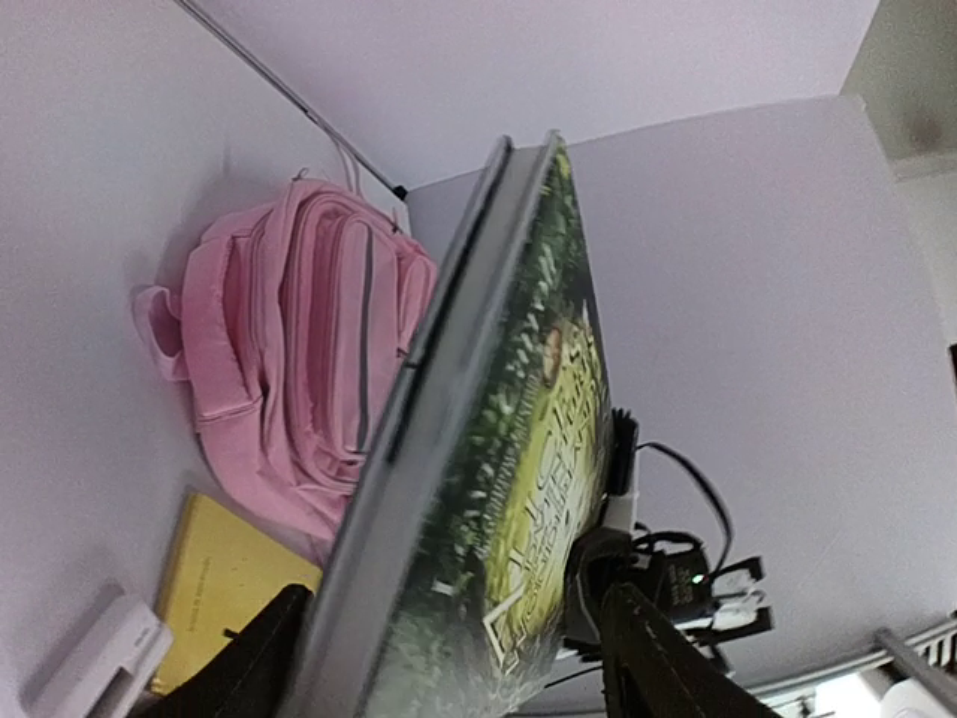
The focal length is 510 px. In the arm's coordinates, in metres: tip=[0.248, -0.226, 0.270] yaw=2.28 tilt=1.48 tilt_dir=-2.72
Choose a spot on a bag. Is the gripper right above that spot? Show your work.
Bag: at (284, 374)
Where the gripper would land: left of the picture
Gap right in the picture ≈ 0.103 m
Gap up in the picture ≈ 0.218 m
Picture right, in the arm's axes = (cos(yaw), sin(yaw)) = (cos(2.28), sin(2.28)) = (-0.651, 0.759)
Picture up, in the arm's axes = (-sin(yaw), cos(yaw)) = (-0.759, -0.651)
Move = gap right · picture right + gap up · picture up = 0.103 · (-0.651, 0.759) + 0.218 · (-0.759, -0.651) = (-0.233, -0.064) m
New position = tip + move = (0.248, -0.226) + (-0.233, -0.064) = (0.015, -0.290) m
Distance to move = √((-0.233)² + (-0.064)²) = 0.242 m
Lined up (within 0.02 m)? 0.242 ≥ 0.02, so no
